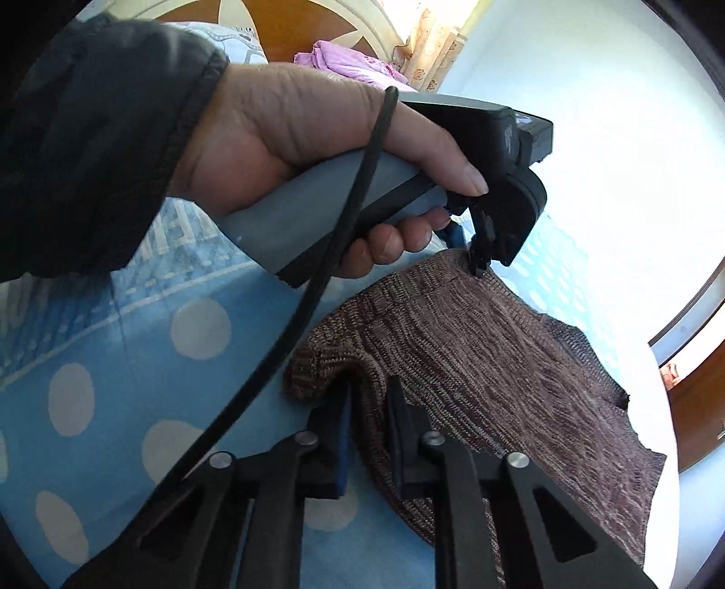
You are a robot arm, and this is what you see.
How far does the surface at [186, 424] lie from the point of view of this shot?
0.080 m
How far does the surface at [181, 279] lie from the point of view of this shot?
0.116 m
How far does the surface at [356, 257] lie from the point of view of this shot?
0.121 m
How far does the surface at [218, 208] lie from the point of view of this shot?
0.087 m
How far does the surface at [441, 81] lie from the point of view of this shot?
1.283 m
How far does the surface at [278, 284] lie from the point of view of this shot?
0.142 m
